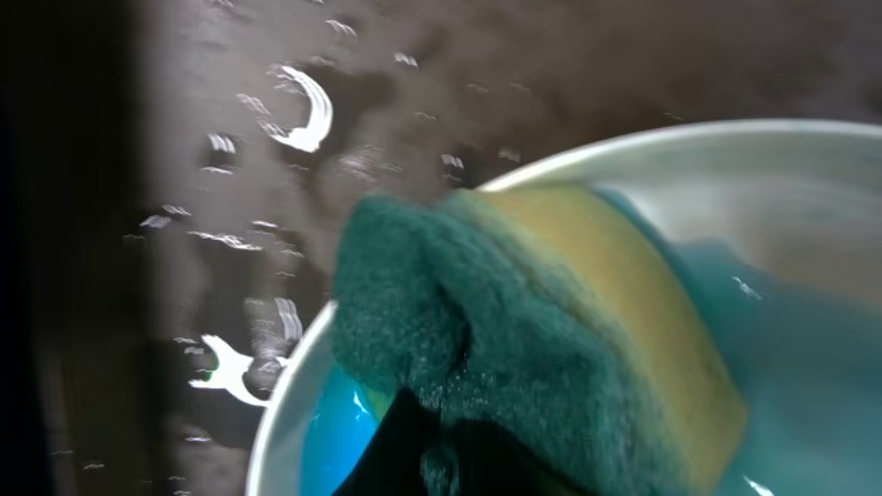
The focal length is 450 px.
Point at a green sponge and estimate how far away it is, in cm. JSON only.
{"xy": [516, 312], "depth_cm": 8.1}
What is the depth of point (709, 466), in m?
0.094
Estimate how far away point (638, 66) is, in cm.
8.7
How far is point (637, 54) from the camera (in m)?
0.087
